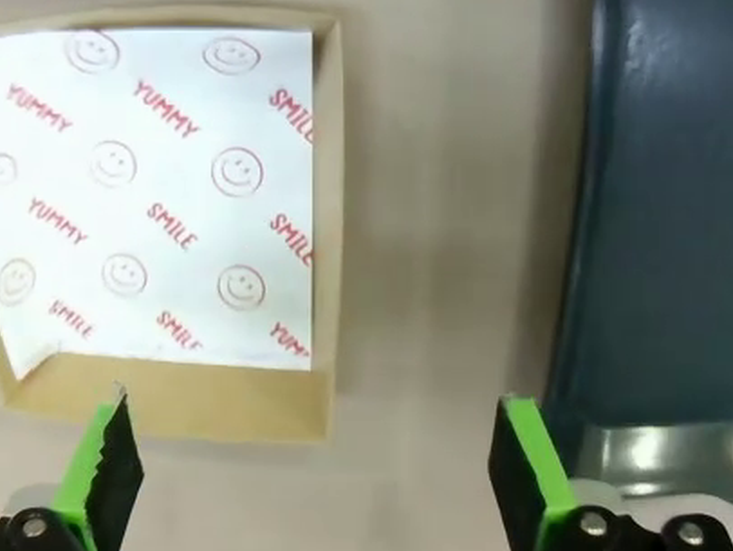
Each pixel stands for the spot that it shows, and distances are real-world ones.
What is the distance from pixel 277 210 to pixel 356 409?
8.7 centimetres

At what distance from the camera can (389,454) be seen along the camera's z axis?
26.9 centimetres

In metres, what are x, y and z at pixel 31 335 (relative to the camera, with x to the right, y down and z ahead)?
(-0.133, 0.025, 0.237)

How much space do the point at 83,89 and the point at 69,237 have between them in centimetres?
6.0

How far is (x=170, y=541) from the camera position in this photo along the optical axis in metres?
0.294

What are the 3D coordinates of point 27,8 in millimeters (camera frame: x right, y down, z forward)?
(-119, -95, 197)

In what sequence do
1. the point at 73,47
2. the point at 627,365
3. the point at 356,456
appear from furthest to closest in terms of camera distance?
1. the point at 356,456
2. the point at 627,365
3. the point at 73,47

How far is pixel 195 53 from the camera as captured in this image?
195 millimetres

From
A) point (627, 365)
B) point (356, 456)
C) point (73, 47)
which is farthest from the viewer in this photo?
point (356, 456)

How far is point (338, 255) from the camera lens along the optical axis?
22.6 cm

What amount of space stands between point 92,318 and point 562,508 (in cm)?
19.9

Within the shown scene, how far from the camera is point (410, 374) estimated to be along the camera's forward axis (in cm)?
25.3

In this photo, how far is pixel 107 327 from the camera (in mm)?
247

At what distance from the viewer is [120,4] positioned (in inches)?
7.78

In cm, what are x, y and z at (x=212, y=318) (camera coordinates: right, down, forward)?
(-5.8, 1.7, 24.4)

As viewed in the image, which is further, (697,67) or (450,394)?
(450,394)

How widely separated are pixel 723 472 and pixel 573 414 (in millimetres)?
84

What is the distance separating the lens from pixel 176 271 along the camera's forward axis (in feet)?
0.777

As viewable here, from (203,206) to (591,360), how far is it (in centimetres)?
15.7

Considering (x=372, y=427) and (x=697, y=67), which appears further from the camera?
(x=372, y=427)

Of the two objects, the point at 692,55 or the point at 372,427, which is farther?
the point at 372,427

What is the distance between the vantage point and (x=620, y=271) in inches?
8.98

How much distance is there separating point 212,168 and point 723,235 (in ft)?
0.622
